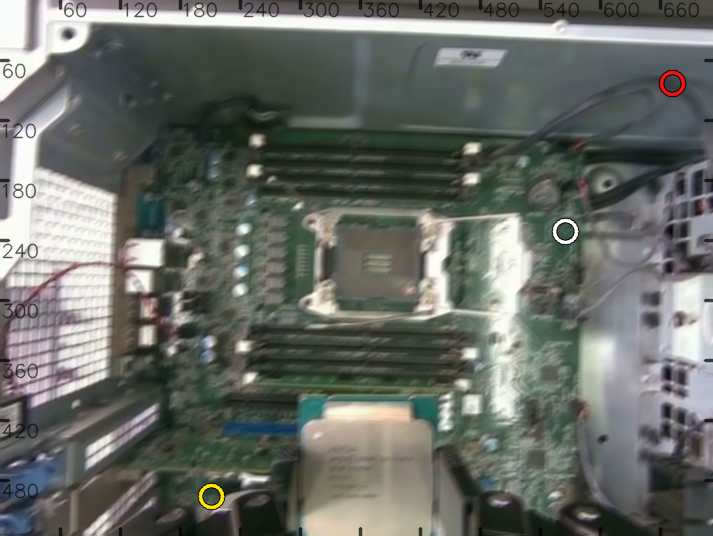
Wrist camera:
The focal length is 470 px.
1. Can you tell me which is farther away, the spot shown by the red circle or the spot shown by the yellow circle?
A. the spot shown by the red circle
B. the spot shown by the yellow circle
B
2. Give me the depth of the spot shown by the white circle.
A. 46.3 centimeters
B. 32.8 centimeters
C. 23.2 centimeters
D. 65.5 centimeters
B
